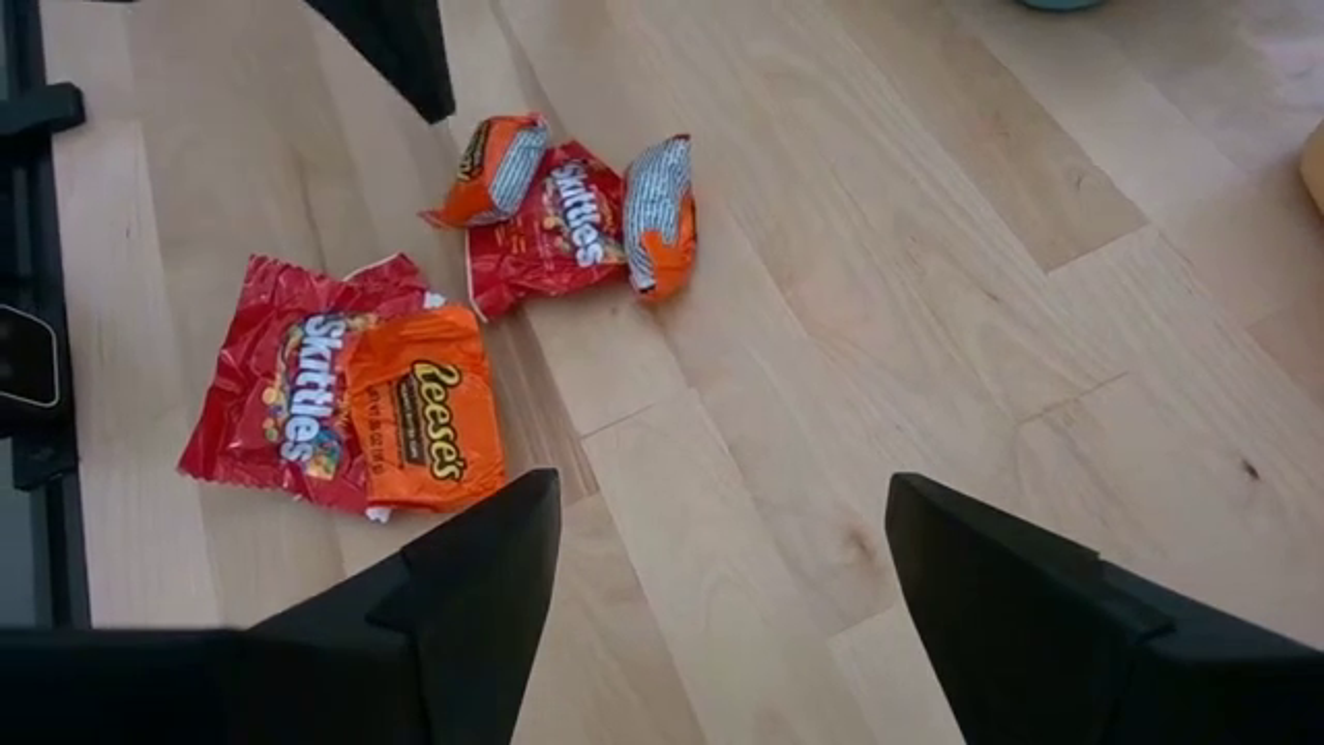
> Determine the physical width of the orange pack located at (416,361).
Around 48mm across.
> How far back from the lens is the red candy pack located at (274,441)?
231mm.
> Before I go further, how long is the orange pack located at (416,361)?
around 68mm
